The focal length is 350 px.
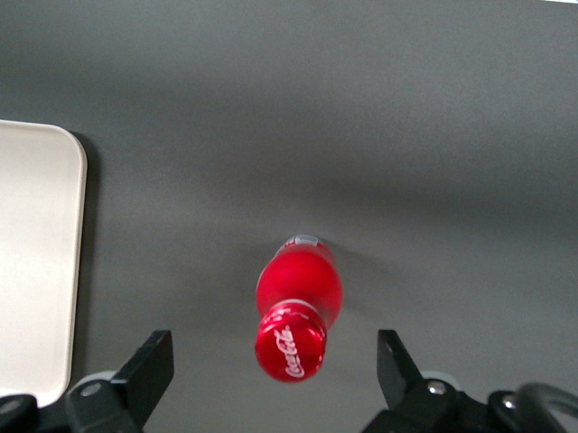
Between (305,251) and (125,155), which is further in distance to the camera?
(125,155)

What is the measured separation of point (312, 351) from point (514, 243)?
9.92 inches

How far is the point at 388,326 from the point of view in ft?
1.004

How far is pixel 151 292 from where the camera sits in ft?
1.032

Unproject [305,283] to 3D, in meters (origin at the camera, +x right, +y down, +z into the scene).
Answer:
(0.006, 0.033, 0.172)

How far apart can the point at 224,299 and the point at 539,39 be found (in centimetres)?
35.4

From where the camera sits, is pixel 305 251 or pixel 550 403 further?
pixel 550 403

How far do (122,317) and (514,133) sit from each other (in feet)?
1.260

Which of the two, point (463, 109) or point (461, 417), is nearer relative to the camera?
point (461, 417)

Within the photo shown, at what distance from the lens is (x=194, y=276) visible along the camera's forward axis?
31.2cm

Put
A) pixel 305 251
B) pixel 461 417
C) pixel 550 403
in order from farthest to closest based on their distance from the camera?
1. pixel 550 403
2. pixel 305 251
3. pixel 461 417

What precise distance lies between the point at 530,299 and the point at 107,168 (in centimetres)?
39.3

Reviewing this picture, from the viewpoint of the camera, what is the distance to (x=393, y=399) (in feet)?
0.367

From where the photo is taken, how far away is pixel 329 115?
0.995 feet

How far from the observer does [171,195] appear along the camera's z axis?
0.311 metres

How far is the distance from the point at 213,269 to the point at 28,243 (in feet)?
0.572

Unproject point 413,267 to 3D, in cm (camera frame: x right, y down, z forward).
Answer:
(10.5, 4.4, 30.4)

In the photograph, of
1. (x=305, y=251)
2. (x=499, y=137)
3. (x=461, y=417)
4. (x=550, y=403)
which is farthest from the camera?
(x=499, y=137)

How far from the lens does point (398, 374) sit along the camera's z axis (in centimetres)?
10.6

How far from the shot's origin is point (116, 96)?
311 millimetres

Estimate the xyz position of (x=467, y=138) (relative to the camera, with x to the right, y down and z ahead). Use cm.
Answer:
(15.0, -6.8, 29.9)

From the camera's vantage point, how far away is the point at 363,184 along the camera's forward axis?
304 millimetres

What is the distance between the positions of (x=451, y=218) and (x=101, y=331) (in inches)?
13.02
